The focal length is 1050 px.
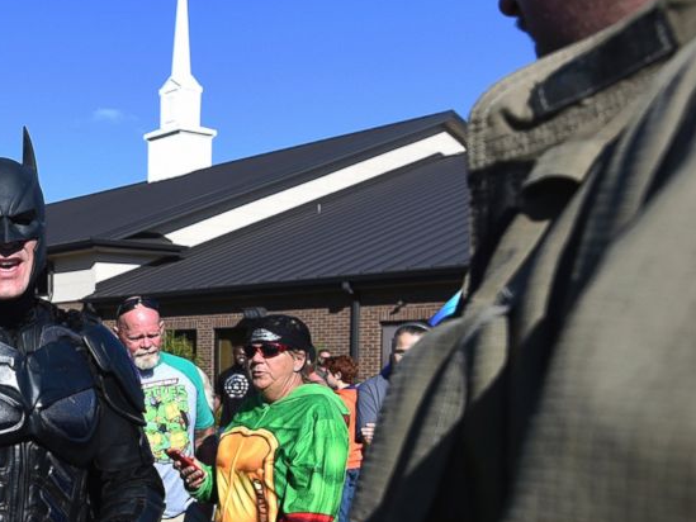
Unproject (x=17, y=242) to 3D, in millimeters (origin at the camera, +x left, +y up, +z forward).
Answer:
(1198, 68, 3711)

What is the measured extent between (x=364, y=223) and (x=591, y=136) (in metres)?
23.5

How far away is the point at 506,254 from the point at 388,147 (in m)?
28.6

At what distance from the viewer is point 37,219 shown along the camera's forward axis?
3.83 metres

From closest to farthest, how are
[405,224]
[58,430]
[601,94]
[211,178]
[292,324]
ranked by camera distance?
1. [601,94]
2. [58,430]
3. [292,324]
4. [405,224]
5. [211,178]

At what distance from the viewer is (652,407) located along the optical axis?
648 mm

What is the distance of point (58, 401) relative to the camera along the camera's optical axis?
3583 mm

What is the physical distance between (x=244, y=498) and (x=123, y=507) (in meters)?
1.46

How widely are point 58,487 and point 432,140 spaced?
2750 centimetres

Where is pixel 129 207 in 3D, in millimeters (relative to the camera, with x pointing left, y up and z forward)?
(6718, 1667, 31907)

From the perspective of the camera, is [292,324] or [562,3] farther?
[292,324]

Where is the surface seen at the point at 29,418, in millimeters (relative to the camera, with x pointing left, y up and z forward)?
(1090, -542, 3506)

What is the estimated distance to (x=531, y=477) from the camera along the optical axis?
71 cm

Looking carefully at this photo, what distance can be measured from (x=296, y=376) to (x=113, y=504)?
1.93 meters

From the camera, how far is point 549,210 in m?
0.99

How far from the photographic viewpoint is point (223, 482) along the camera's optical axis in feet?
17.4

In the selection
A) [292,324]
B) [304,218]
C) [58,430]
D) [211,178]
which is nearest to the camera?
[58,430]

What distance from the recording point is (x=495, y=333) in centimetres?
87

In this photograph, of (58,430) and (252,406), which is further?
(252,406)

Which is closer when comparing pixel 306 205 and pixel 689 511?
pixel 689 511

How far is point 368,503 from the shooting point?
1.02m

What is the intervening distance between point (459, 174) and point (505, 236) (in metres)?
26.5

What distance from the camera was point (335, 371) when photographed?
10.1 metres
